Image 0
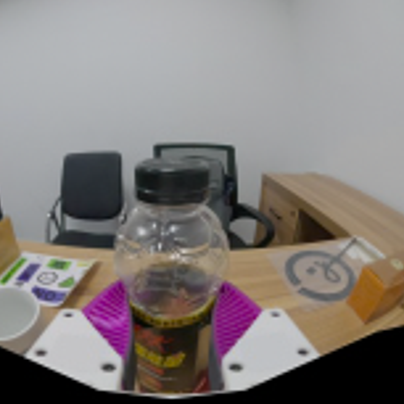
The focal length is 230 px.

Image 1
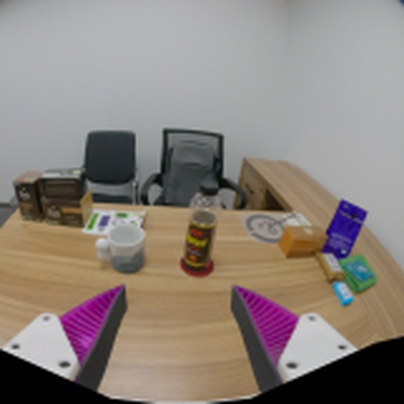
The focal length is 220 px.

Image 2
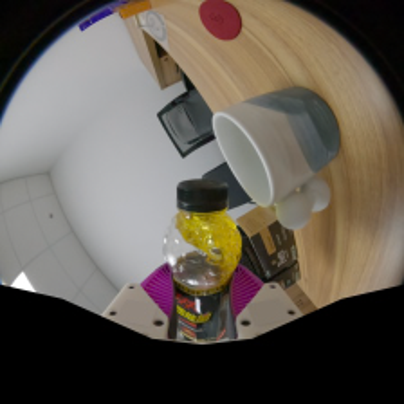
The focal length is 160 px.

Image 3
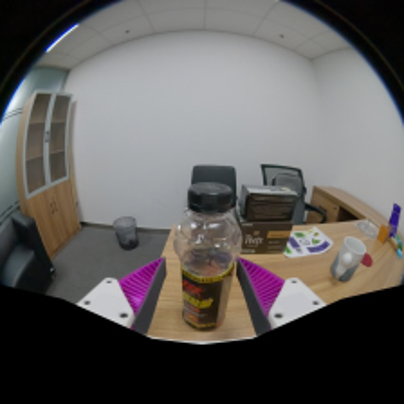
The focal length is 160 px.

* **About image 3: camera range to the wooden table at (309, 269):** 1.0 feet
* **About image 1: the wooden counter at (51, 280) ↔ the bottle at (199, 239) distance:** 1.2 feet
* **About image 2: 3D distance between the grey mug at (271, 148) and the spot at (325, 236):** 0.6 feet
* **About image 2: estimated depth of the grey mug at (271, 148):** 0.3 feet
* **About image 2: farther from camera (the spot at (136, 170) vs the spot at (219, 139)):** the spot at (136, 170)
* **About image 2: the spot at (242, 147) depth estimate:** 0.5 feet
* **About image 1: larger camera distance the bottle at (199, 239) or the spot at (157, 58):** the spot at (157, 58)
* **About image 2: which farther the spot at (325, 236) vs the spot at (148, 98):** the spot at (148, 98)
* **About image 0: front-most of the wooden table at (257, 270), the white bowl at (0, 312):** the white bowl
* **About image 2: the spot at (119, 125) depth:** 4.4 feet
